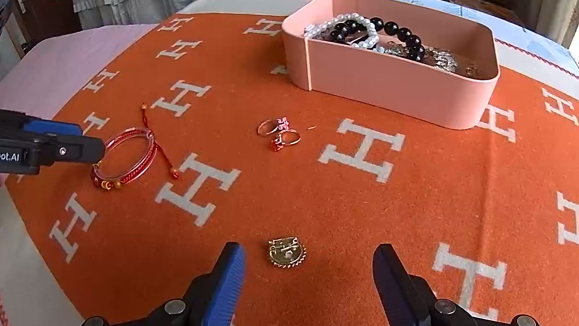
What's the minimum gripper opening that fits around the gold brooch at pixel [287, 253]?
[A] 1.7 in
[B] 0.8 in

B

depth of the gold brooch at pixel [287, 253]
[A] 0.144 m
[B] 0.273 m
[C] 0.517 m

A

